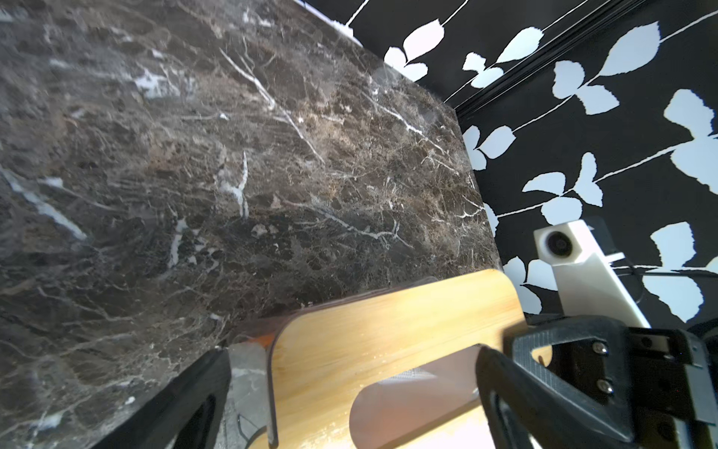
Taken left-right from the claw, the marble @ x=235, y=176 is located 5 inches to the left.
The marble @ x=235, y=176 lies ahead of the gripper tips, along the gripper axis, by 7 inches.
